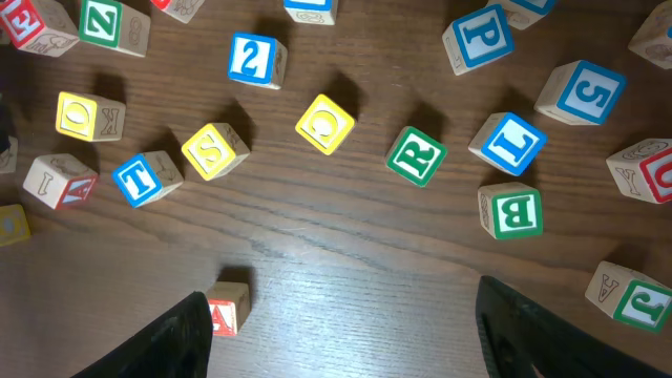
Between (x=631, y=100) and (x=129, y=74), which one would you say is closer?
(x=631, y=100)

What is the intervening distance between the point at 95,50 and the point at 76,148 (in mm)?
81

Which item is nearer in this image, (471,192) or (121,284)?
(471,192)

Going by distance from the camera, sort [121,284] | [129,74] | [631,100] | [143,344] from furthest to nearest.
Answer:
[121,284]
[129,74]
[631,100]
[143,344]

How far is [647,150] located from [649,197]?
3.0cm

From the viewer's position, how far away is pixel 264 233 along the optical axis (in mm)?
273

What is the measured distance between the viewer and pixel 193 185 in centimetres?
27.3

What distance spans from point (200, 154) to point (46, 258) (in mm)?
197

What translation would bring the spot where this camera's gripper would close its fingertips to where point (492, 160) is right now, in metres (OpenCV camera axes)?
(0.101, -0.052, 0.119)

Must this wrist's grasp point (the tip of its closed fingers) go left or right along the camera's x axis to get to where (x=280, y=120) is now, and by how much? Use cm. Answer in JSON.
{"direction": "left", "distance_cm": 3.9}

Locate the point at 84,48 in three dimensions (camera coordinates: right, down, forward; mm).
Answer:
(-194, -108, 264)

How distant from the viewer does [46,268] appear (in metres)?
0.304

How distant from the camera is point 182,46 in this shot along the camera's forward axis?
0.836ft

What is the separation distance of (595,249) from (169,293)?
0.339 m

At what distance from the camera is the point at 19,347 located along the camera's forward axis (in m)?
0.323

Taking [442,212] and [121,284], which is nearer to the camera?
[442,212]

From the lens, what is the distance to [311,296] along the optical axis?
0.912 ft

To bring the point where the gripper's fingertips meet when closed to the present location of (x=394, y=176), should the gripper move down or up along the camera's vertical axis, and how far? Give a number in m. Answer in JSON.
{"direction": "up", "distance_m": 0.043}

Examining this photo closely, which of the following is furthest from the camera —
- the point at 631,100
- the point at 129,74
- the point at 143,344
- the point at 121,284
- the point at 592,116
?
the point at 121,284

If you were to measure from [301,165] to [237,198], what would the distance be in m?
0.059

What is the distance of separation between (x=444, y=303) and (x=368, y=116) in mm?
157

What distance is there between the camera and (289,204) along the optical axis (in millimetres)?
266

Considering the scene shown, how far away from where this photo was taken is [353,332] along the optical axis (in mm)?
279

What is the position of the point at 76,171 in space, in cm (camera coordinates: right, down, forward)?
(-20.0, -1.2, 26.3)

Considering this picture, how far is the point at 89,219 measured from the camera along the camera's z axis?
11.42 inches

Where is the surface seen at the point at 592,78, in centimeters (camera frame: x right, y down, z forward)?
(15.4, -6.4, 19.9)

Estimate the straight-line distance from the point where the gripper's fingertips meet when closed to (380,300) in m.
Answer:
0.190
